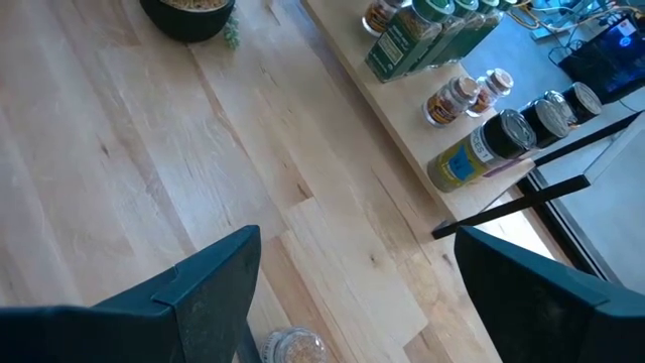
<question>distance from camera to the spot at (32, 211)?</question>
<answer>approximately 25.4cm</answer>
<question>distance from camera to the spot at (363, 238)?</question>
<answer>approximately 35.9cm</answer>
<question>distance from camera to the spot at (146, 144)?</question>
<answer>approximately 30.9cm</answer>
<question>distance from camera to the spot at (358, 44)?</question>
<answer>approximately 41.7cm</answer>
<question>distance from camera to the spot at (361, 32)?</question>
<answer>approximately 42.8cm</answer>
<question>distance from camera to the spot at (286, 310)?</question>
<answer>approximately 29.8cm</answer>
